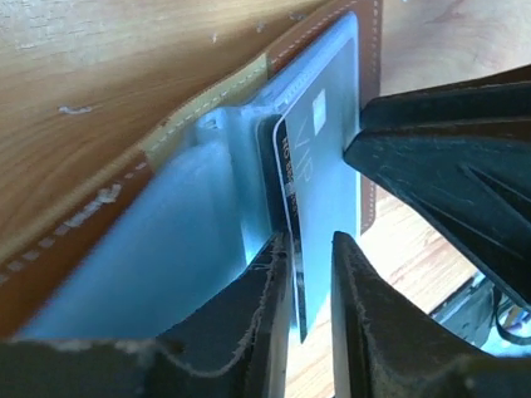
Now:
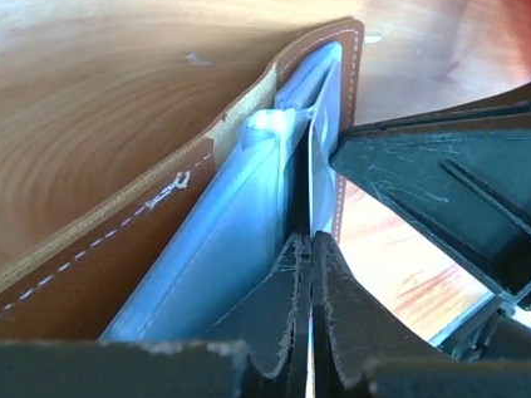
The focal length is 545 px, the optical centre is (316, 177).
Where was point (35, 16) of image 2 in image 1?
out of view
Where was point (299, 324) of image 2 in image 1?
on the gripper
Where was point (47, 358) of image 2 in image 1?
on the gripper
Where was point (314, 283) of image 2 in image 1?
on the gripper
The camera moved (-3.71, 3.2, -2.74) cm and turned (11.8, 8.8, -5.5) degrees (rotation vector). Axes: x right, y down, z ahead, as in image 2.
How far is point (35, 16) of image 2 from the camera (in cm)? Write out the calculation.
In image 1: out of view, so can't triangulate
Depth ≈ 10.0 cm
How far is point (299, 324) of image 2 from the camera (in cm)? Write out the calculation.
In image 1: it moves with the camera, so can't triangulate
Depth ≈ 8.5 cm
